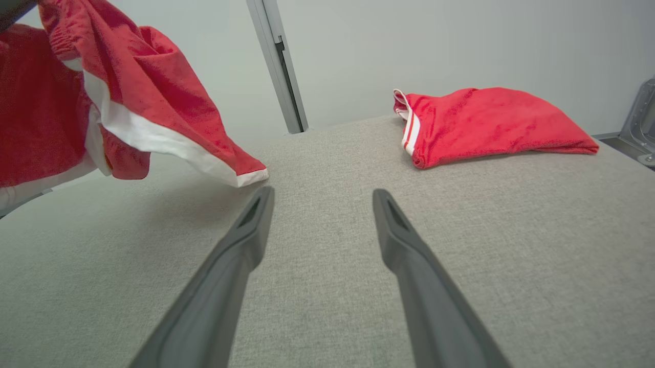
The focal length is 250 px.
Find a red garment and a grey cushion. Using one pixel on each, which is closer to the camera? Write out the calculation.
Red garment: pixel (474, 123), depth ~ 31.7 cm
Grey cushion: pixel (530, 220), depth ~ 21.5 cm
Depths: 21.5 < 31.7
Closer: grey cushion
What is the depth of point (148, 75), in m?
0.206
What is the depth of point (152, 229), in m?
0.301
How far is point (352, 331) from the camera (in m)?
0.173
